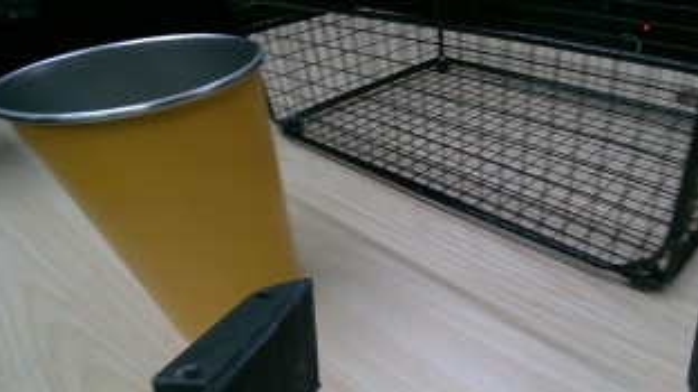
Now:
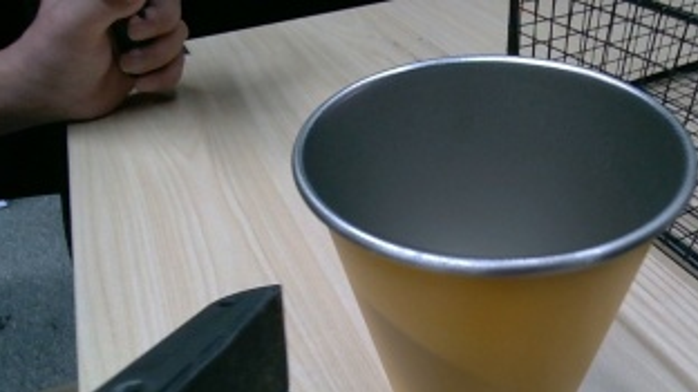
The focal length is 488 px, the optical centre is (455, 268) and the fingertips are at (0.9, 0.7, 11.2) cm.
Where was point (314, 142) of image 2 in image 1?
[4, 91]
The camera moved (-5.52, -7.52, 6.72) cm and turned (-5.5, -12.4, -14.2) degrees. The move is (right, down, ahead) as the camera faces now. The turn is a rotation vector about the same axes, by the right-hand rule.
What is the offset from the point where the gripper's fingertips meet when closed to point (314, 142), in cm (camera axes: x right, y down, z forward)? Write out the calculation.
In image 1: (4, 91)
Lens distortion: small
Without the rotation = (4, 91) rotated by (5.5, 12.4, 14.2) degrees = (207, -18)
Parallax in y = -18 - 142 = -160 px
Pixels from centre = -18 - 268 = -286 px
Depth = (focal length × move down - pixels from centre × move ahead) / parallax = (488 × (-7.52) - (-286) × 6.72) / (-160) = (-3669.76 - (-1921.92)) / (-160) = -1747.84 / (-160) = 10.9 cm
Right of the camera = (x - centre x) × depth / focal length = (314 - 455) × 10.9 / 488 = -3.1 cm
Down from the camera = (y - centre y) × depth / focal length = (142 - 268) × 10.9 / 488 = -2.8 cm
From the fingertips = (right, down, depth) - fingertips = (-3.1, -2.8, 10.9) - (0.9, 0.7, 11.2) = (-4.0, -3.5, -0.3) cm
Would closing now pinch that exact spot? no
